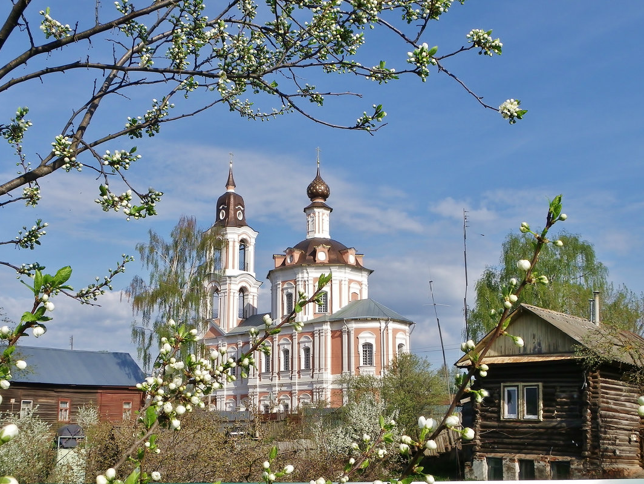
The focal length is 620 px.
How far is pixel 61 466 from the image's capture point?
41.5 feet

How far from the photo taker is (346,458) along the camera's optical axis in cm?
1386

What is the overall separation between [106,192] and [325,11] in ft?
6.03

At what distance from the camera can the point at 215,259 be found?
28.8 m

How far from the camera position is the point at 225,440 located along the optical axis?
12.0 meters

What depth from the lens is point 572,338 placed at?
1605cm

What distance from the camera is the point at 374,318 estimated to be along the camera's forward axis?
1632 inches

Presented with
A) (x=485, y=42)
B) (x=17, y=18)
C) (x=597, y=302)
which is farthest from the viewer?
(x=597, y=302)

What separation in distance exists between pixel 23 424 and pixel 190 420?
725cm

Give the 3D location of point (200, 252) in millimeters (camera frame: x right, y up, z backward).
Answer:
(-5546, -471, -28196)

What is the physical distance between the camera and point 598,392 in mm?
15887

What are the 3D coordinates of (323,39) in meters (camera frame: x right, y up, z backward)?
(0.01, 1.36, -4.17)

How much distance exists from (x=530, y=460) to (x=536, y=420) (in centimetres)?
117

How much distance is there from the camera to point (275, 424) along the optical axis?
1790 centimetres

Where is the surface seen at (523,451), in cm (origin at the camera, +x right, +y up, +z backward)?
(553, -574, -1712)

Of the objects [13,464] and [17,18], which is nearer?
[17,18]

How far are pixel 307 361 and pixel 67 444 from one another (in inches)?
1109

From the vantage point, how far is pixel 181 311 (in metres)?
26.4

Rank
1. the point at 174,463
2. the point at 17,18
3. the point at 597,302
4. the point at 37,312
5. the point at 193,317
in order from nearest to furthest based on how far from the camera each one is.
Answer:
the point at 37,312 → the point at 17,18 → the point at 174,463 → the point at 597,302 → the point at 193,317

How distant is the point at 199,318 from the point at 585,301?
54.4 feet

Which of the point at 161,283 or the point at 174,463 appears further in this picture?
the point at 161,283

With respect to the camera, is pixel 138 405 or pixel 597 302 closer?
pixel 597 302

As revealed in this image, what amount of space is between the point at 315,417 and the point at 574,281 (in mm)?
13194
